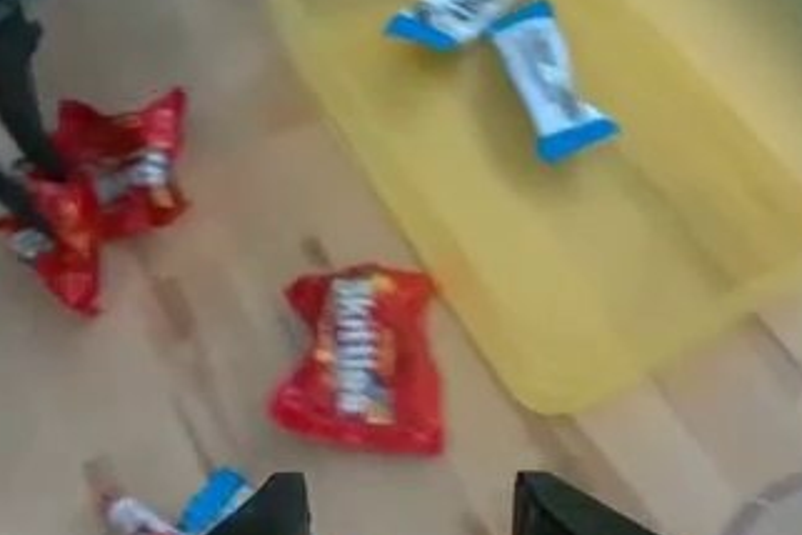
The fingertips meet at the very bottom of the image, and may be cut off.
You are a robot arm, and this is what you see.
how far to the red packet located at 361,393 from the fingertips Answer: I estimate 20.8 centimeters.
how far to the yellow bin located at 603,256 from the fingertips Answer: I estimate 27.0 centimeters.
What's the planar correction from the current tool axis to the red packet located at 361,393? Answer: The gripper should go 0.8 centimeters to the left and 6.1 centimeters down.
